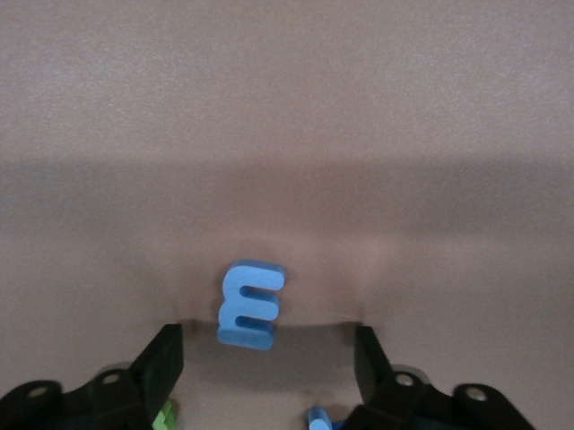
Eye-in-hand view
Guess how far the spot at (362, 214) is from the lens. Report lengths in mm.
139 mm
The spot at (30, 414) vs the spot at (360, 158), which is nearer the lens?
the spot at (30, 414)
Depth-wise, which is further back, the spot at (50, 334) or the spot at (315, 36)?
the spot at (50, 334)
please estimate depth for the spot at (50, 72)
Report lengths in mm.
129 mm
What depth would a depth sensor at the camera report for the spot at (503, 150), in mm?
132 mm
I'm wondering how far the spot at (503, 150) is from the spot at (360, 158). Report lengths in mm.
55 mm
